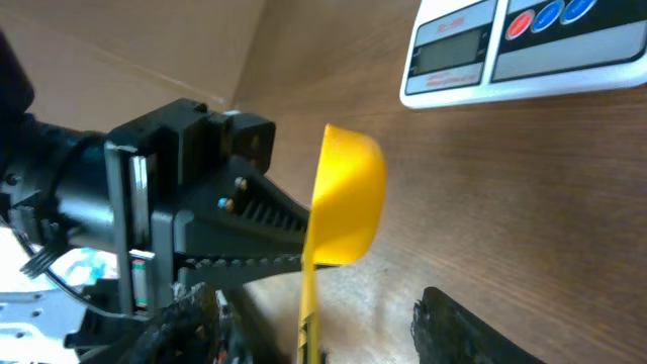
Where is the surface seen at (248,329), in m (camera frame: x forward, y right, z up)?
(0.374, -0.083, -0.169)

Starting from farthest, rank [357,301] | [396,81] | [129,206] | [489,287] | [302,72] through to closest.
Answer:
[302,72] → [396,81] → [357,301] → [489,287] → [129,206]

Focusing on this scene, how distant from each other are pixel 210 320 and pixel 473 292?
5.78 inches

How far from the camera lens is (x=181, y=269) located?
14.3cm

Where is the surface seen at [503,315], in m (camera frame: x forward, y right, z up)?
(0.163, 0.092, -0.068)

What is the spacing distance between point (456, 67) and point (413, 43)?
5.5cm

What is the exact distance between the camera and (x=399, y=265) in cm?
23.0

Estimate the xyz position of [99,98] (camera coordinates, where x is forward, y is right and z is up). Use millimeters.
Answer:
(762, -518, 194)

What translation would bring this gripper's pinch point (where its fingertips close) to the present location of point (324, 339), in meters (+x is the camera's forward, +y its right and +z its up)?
(0.183, 0.003, -0.099)

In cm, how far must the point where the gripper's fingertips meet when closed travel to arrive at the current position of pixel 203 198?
7.7

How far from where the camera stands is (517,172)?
7.01 inches

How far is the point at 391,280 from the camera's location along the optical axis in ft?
0.762

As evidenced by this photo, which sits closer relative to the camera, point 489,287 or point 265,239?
point 265,239

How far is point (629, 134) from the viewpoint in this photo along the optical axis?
0.141 metres

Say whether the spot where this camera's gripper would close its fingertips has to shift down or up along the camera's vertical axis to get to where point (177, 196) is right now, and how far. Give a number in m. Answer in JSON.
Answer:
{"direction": "up", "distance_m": 0.028}

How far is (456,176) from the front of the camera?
0.693ft

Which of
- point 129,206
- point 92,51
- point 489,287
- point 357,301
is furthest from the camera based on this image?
point 92,51

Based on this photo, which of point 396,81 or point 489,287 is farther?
point 396,81

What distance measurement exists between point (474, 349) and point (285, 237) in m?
0.100

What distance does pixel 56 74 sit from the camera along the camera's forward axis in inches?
28.49

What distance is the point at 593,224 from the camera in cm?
14.3

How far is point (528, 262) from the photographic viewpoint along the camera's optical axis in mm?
161

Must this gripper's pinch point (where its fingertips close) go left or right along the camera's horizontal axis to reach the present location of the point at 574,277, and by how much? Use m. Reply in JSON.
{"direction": "right", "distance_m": 0.112}

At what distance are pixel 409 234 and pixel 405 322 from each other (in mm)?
58

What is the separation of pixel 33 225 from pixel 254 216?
94mm

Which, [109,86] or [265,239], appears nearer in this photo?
[265,239]

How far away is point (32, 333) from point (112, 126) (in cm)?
61.5
